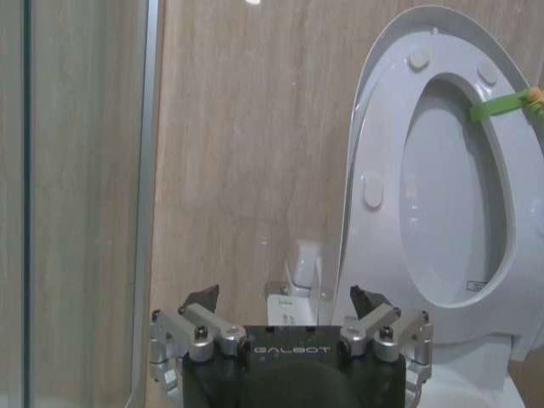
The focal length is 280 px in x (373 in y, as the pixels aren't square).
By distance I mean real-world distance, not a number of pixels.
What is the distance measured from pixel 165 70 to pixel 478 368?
2.769 ft

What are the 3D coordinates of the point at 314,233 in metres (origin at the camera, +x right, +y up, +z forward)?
(0.112, -0.054, 0.784)

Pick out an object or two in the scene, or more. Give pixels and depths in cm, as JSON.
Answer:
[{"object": "lid", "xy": [442, 195], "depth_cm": 51.7}]

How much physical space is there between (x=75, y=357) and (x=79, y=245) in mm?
156

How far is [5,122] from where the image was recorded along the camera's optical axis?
0.300 metres

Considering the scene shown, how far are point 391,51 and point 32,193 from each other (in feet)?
1.885

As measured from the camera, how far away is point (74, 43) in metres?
0.391

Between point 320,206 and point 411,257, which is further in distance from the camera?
point 320,206

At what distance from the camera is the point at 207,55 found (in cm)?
70.6

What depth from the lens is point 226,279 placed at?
76.4 centimetres

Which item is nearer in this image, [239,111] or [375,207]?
[375,207]

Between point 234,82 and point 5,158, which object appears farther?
point 234,82

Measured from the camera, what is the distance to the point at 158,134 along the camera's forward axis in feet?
2.354

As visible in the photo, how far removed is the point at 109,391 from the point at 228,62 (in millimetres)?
668

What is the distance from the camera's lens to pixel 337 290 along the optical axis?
442 millimetres

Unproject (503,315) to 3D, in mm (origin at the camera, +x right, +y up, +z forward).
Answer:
(399, -141, 474)

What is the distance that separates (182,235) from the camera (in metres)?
0.744

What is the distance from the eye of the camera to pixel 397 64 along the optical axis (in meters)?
0.488
